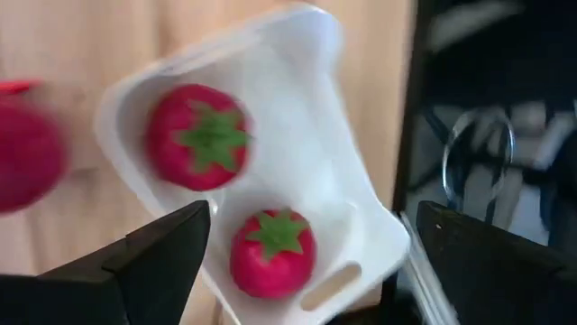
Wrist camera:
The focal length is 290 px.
> If this image loads line by line from the top down, which of the round red tomato seen at (32, 148) or the round red toy fruit seen at (273, 254) appears on screen first?
the round red tomato
> After turning the printed photo 360 degrees, which side of the round red tomato seen at (32, 148) is the green calyx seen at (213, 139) on, left or right?
right
> To tow the round red tomato seen at (32, 148) toward the nearer side edge of the picture, do you pull it left?
yes
> Swiping the green calyx away from the gripper: left or right, from the camera's view?
left
> In OpenGL-style texture coordinates with v = 0 at the bottom of the image, which has the smaller v, the green calyx or the round red toy fruit seen at (273, 254)?
the round red toy fruit
